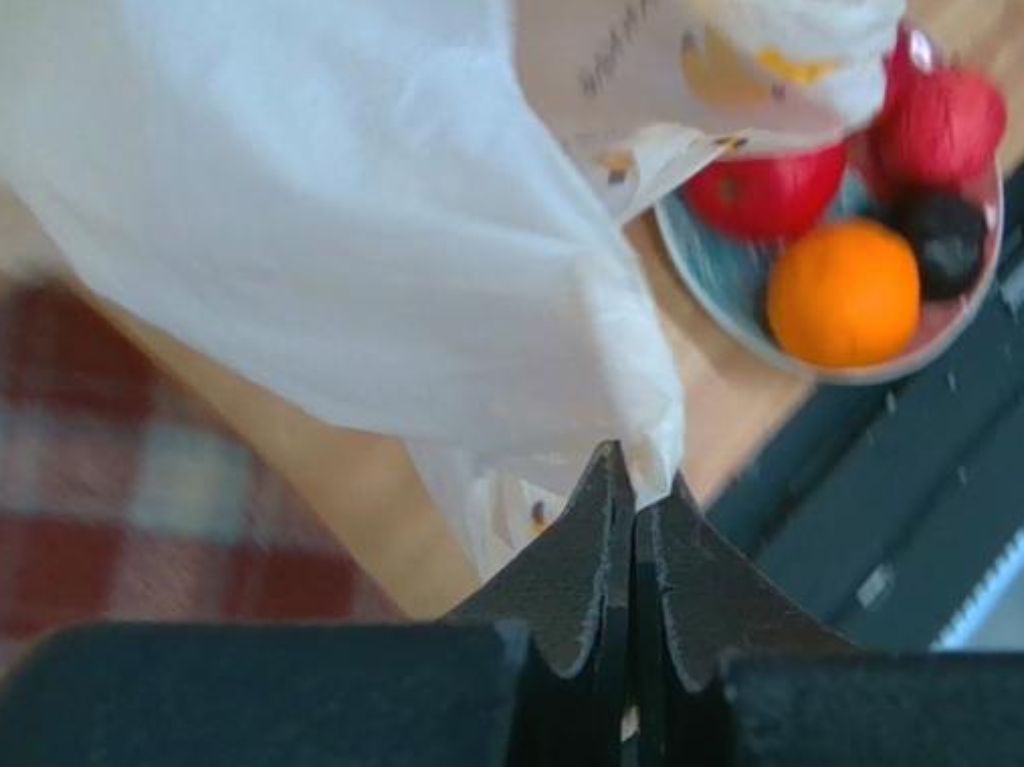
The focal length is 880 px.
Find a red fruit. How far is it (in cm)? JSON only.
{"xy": [756, 196], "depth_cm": 40.6}
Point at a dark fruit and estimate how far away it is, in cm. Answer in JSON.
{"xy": [936, 221], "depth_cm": 44.7}
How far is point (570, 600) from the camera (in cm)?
8.5
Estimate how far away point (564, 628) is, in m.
0.078
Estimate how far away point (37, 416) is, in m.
0.337
